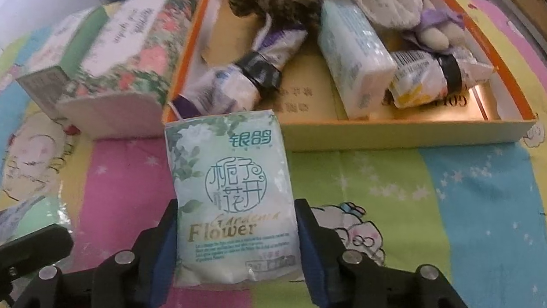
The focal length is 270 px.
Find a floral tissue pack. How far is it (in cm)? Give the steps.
Location: (236, 222)
Endpoints: (178, 204), (292, 193)
Apparent span = √((292 - 178)² + (204 - 193)²) = 115 px
Physical span ≈ 4.7 cm
Depth = focal length · physical span / apparent span = 270 · 4.7 / 115 = 11.0 cm
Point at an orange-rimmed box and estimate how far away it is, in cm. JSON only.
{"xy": [392, 129], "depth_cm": 14.6}
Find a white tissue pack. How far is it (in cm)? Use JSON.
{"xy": [361, 65], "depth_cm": 14.3}
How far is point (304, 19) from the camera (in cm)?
19.8
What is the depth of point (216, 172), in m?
0.110
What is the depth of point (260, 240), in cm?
9.8
